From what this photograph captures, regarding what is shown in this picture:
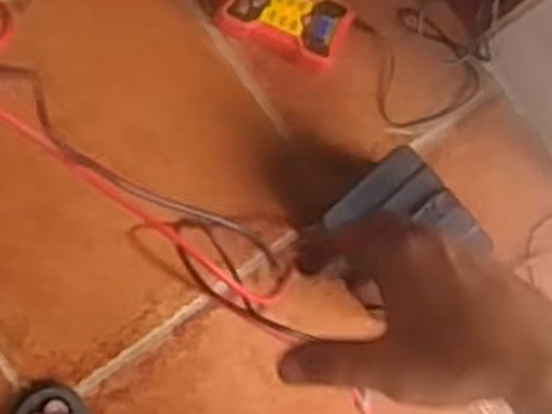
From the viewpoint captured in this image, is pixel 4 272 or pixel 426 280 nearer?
pixel 426 280

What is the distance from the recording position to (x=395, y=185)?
126.3 cm

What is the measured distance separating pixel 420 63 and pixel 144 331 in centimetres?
51.4

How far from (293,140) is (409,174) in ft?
0.661

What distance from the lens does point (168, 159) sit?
1.344 m

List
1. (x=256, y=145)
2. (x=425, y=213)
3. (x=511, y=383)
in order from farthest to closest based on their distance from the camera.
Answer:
(x=256, y=145) > (x=425, y=213) > (x=511, y=383)

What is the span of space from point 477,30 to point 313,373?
3.241ft

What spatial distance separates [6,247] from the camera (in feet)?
4.347

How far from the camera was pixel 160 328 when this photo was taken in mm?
1330

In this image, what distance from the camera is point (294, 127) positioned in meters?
1.390

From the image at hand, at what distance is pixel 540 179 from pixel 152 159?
0.528m

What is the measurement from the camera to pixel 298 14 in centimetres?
134.7

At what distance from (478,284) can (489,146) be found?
1.001 m

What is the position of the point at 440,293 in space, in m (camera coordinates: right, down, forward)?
(0.071, 0.037, 0.446)

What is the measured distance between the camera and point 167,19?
1.365m

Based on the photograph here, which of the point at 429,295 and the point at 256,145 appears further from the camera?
the point at 256,145

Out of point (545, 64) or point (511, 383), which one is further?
point (545, 64)

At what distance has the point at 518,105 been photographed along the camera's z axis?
4.683ft

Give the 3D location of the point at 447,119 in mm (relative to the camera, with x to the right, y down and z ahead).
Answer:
(233, -119, 1412)

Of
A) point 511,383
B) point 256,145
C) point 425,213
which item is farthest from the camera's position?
point 256,145

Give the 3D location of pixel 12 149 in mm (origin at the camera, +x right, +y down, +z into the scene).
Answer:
(-345, -75, 1333)

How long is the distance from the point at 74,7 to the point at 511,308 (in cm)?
104.0

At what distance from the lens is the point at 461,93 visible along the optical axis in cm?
140.9
